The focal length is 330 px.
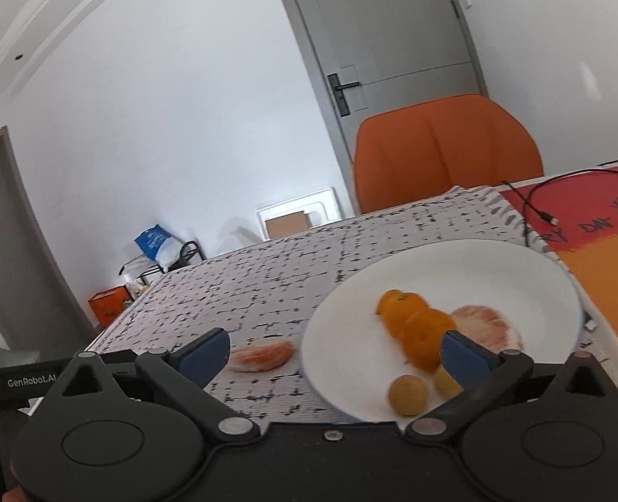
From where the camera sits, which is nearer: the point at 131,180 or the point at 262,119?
the point at 262,119

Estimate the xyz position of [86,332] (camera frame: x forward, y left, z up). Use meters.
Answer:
(2.344, 1.961, -0.701)

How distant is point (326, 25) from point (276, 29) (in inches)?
10.54

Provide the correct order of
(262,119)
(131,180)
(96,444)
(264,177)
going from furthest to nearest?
(131,180) > (264,177) > (262,119) > (96,444)

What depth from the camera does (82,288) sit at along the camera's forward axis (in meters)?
2.355

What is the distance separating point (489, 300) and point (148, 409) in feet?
0.840

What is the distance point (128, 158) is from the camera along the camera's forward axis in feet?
6.238

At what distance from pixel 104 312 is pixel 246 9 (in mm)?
2375

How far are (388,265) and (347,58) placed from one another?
5.019ft

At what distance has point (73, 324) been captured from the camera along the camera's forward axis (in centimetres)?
228.5

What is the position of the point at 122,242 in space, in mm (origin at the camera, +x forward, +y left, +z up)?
(2175, 1392, 67)

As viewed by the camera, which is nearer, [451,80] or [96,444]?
[96,444]

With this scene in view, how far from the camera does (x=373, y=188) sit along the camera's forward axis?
0.716 m

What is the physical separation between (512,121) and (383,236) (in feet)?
1.746

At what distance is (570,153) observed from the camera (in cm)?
81.3

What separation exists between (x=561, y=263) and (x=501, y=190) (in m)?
0.277

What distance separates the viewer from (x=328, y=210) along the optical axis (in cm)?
180.1

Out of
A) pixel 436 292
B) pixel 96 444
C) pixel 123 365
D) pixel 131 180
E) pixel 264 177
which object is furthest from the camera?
pixel 131 180

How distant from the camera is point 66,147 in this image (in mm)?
1924

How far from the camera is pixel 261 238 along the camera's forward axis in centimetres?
196.7

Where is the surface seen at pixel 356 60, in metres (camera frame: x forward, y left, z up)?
(1.462, -0.227, 0.967)

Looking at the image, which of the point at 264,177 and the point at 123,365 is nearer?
the point at 123,365

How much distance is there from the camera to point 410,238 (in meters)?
0.411
